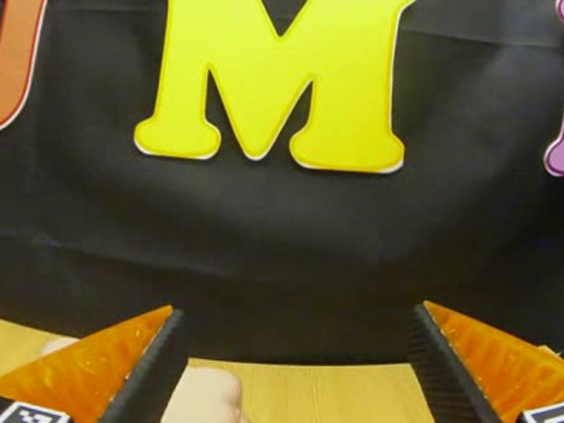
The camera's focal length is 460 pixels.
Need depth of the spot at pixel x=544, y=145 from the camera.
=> 51.7 cm.
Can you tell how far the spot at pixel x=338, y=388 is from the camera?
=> 55.1 cm.
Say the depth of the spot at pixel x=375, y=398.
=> 53.0 cm.
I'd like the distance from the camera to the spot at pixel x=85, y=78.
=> 45.7 cm.
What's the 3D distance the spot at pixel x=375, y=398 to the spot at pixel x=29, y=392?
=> 53.0 cm.
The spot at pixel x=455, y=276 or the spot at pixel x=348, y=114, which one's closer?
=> The spot at pixel x=348, y=114.
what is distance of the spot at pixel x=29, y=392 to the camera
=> 8.4 cm.
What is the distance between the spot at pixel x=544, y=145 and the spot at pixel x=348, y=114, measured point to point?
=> 27.6 cm.
